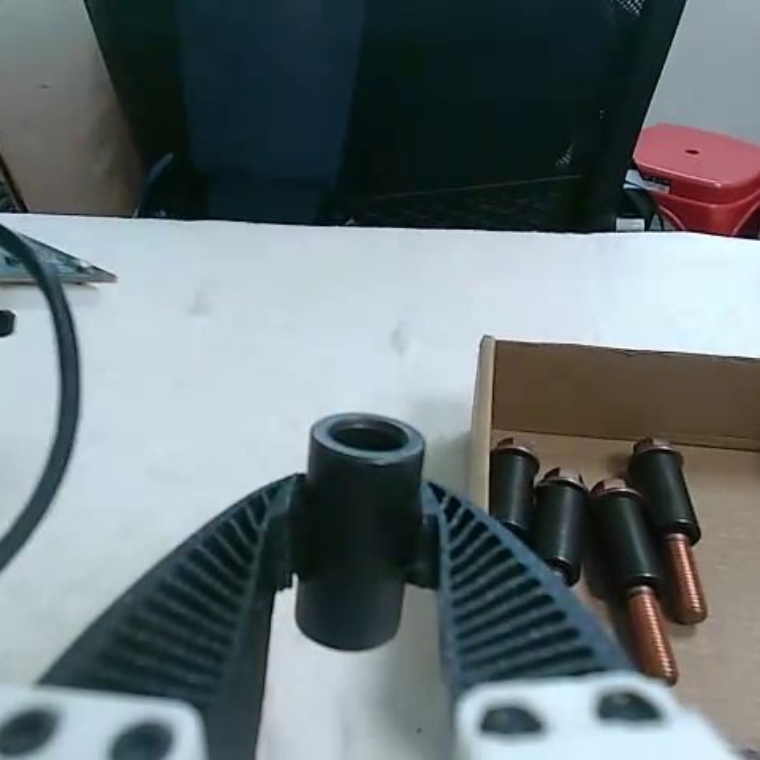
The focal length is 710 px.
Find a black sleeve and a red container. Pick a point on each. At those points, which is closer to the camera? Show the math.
Black sleeve: pixel (361, 521), depth ≈ 12.2 cm
Red container: pixel (702, 165), depth ≈ 128.0 cm
Compare the depths: 12.2 < 128.0
Closer to the camera: black sleeve
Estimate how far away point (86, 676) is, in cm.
8.2
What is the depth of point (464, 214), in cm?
70.1
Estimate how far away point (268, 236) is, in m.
0.450
